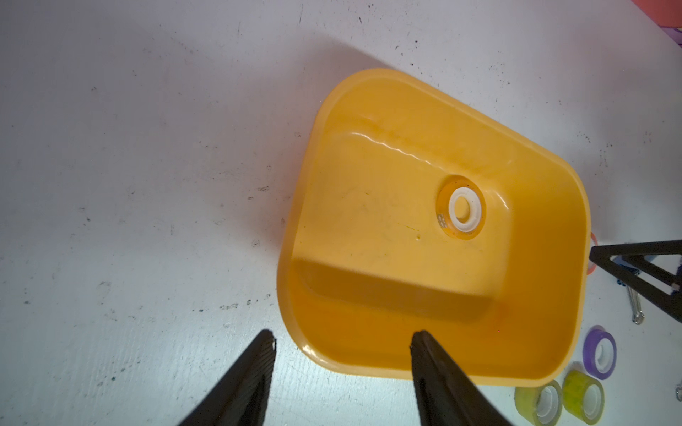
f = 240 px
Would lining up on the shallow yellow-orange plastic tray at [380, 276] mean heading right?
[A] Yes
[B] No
A
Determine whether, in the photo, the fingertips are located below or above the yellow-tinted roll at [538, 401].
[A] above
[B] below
A
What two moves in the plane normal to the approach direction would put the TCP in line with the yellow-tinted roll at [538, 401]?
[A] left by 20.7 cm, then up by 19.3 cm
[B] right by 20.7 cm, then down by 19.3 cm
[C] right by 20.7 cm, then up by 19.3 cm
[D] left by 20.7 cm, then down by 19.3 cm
B
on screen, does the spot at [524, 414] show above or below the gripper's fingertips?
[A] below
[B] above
A
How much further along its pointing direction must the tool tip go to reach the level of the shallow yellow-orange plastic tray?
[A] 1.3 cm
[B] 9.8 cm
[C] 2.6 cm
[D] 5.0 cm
B
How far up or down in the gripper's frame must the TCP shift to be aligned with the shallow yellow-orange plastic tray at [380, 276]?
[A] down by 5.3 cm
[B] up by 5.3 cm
A
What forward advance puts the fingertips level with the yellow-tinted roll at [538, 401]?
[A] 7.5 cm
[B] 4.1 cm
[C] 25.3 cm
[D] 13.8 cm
A
